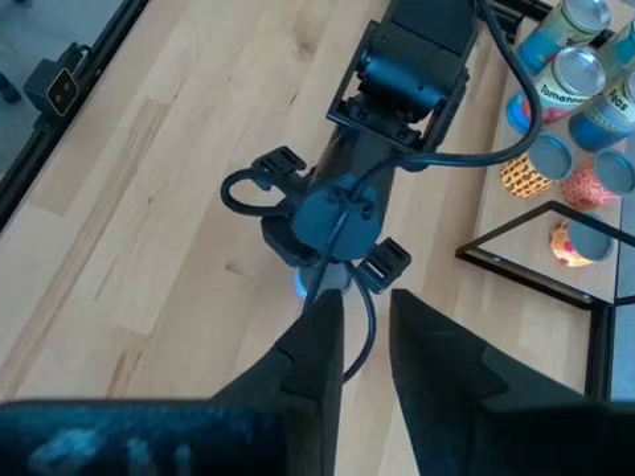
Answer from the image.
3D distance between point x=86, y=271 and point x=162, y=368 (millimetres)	134
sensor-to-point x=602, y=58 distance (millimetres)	597
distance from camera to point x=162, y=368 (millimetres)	451
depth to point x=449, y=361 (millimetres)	67
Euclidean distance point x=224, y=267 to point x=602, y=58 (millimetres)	592
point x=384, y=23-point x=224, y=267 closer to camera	point x=384, y=23
